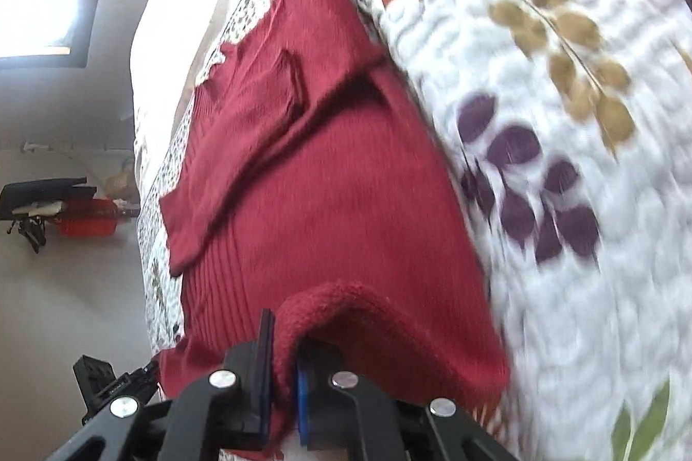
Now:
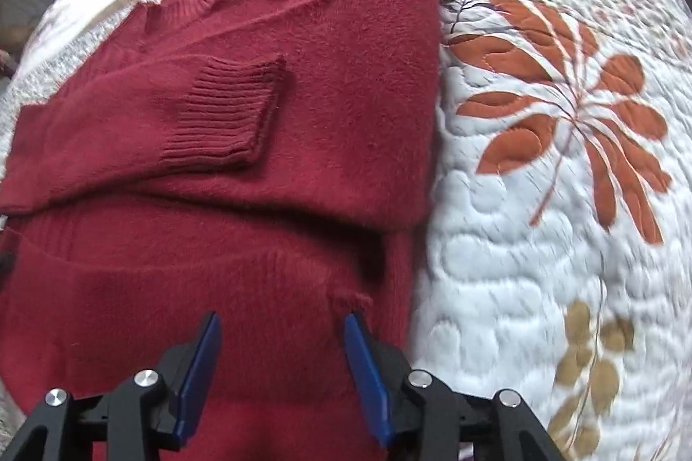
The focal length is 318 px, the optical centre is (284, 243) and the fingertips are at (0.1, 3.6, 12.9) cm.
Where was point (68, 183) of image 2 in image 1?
[215, 206]
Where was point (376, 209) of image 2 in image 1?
[349, 65]
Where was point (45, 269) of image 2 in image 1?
[224, 272]
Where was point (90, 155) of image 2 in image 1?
[221, 180]
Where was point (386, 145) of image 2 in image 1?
[341, 36]
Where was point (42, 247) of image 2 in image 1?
[217, 261]
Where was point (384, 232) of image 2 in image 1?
[363, 73]
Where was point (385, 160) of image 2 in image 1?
[344, 44]
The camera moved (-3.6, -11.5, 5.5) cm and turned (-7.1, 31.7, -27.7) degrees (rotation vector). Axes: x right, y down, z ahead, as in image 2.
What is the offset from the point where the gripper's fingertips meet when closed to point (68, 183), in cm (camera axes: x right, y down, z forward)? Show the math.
In image 1: (215, 206)
Lens distortion: too large to triangulate
Estimated depth ≈ 22.4 cm
Right of the camera ≈ -18.7 cm
Down from the camera ≈ -5.1 cm
Offset = (right, down, depth) - fingertips = (-18.7, -5.1, 22.4) - (0.1, 3.6, 12.9) = (-18.8, -8.7, 9.5) cm
If I closed now, would that point be between the fingertips? no
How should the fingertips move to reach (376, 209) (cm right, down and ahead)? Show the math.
In image 1: (349, 65)
Lens distortion: too large to triangulate
Estimated depth ≈ 12.5 cm
Right of the camera ≈ 3.8 cm
Down from the camera ≈ -1.4 cm
Offset = (right, down, depth) - fingertips = (3.8, -1.4, 12.5) - (0.1, 3.6, 12.9) = (3.7, -5.0, -0.4) cm
If I closed now, would that point be between the fingertips? no
